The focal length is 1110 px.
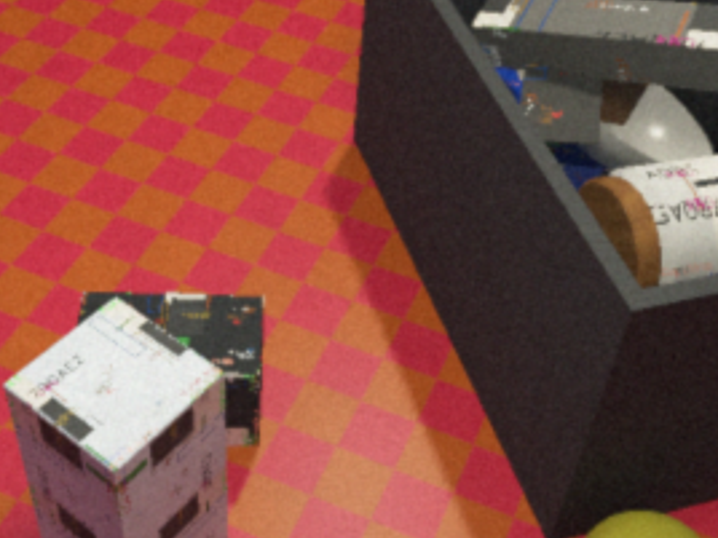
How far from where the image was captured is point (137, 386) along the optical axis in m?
0.516

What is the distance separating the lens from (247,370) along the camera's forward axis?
2.235ft

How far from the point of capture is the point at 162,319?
0.704m

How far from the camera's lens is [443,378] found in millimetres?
783

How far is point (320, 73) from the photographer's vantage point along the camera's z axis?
39.94 inches

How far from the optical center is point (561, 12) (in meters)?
0.770

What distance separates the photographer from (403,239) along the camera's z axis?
34.23 inches

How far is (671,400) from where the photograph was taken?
61.6 cm
